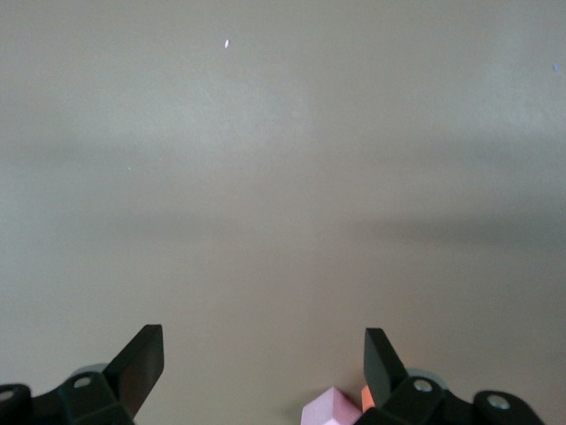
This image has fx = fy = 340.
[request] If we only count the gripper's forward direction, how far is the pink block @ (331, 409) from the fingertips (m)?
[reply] 0.269 metres
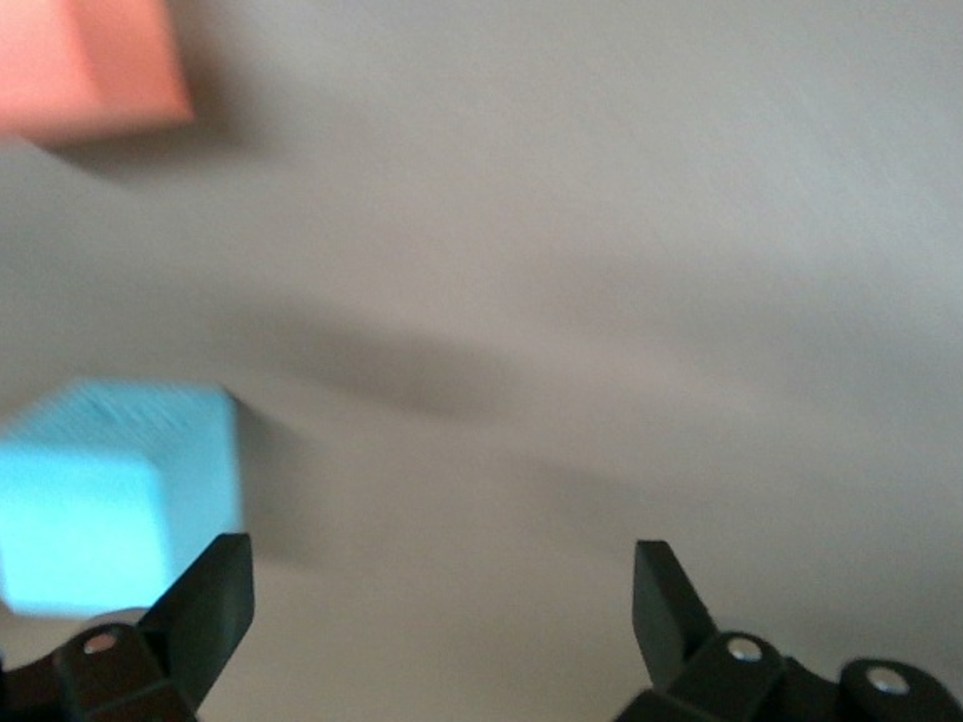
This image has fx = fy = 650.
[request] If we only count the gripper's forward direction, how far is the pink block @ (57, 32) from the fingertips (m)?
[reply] 0.017 metres
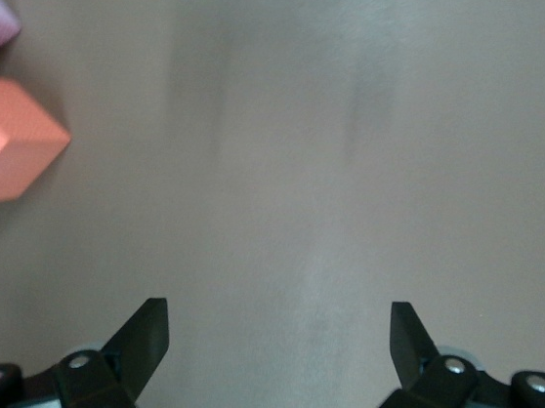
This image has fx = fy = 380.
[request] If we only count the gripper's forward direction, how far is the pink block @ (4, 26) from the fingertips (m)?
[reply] 0.111 metres
